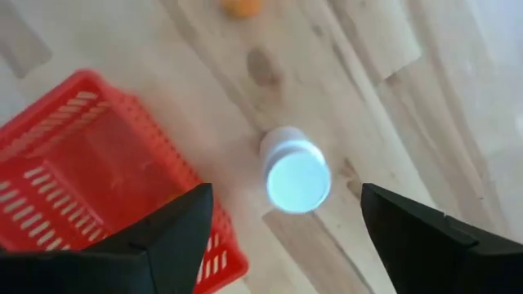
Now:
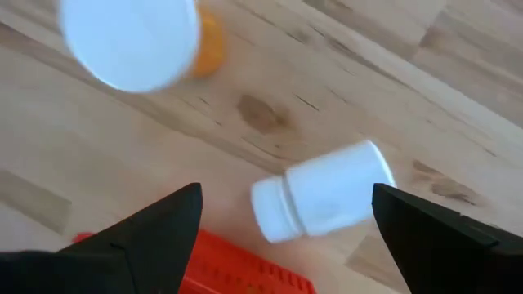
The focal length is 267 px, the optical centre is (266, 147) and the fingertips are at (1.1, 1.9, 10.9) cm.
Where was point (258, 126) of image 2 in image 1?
[255, 76]
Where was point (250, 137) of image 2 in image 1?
[244, 81]
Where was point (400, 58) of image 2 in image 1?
[370, 82]
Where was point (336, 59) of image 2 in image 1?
[331, 60]
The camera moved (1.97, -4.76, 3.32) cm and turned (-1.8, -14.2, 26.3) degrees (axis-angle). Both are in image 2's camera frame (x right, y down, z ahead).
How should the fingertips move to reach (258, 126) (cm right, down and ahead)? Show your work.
In image 1: (255, 76)
Lens distortion: small
With the camera's turn undone = (255, 76) rotated by (1.8, 14.2, -26.3) degrees = (287, 64)
Disparity in y = 64 − 126 = -62 px
Pixels from centre = 64 − 147 = -83 px
Depth = (focal length × move down − pixels from centre × move ahead) / disparity = (267 × (-4.76) − (-83) × 3.32) / (-62) = (-1270.92 − (-275.56)) / (-62) = -995.36 / (-62) = 16.1 cm
Right of the camera = (x − centre x) × depth / focal length = (258 − 266) × 16.1 / 267 = -0.5 cm
Down from the camera = (y − centre y) × depth / focal length = (126 − 147) × 16.1 / 267 = -1.3 cm
Offset = (right, down, depth) − fingertips = (-0.5, -1.3, 16.1) − (1.1, 1.9, 10.9) = (-1.6, -3.2, 5.2) cm
Between the fingers? no
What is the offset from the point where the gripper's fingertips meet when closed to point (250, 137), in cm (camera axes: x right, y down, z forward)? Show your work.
In image 1: (244, 81)
Lens distortion: small
With the camera's turn undone = (244, 81) rotated by (1.8, 14.2, -26.3) degrees = (279, 74)
Disparity in y = 74 − 137 = -63 px
Pixels from centre = 74 − 147 = -73 px
Depth = (focal length × move down − pixels from centre × move ahead) / disparity = (267 × (-4.76) − (-73) × 3.32) / (-63) = (-1270.92 − (-242.36)) / (-63) = -1028.56 / (-63) = 16.3 cm
Right of the camera = (x − centre x) × depth / focal length = (250 − 266) × 16.3 / 267 = -1.0 cm
Down from the camera = (y − centre y) × depth / focal length = (137 − 147) × 16.3 / 267 = -0.6 cm
Offset = (right, down, depth) − fingertips = (-1.0, -0.6, 16.3) − (1.1, 1.9, 10.9) = (-2.1, -2.5, 5.4) cm
Between the fingers? no
